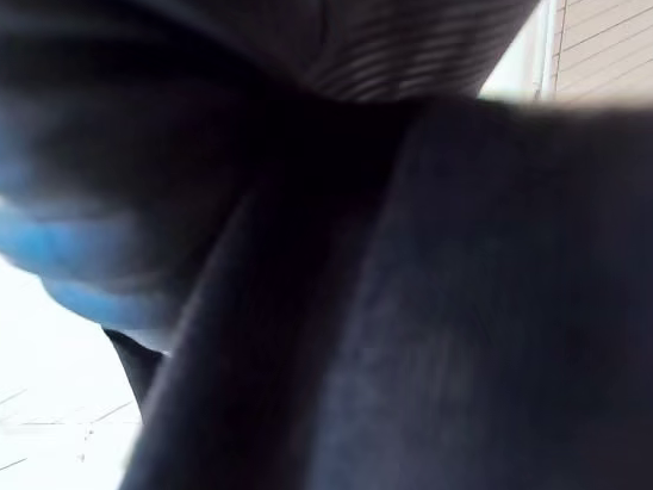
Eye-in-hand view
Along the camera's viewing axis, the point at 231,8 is 0.04 m out.
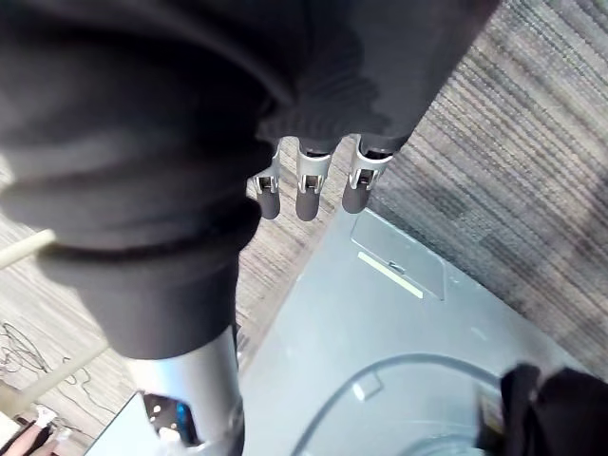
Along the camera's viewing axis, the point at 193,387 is 0.07 m out.
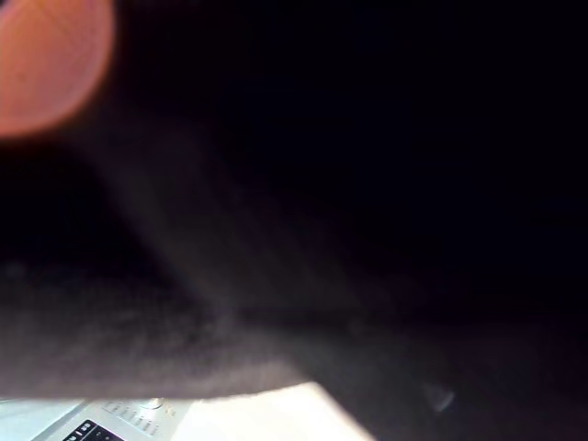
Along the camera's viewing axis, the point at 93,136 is 0.07 m out.
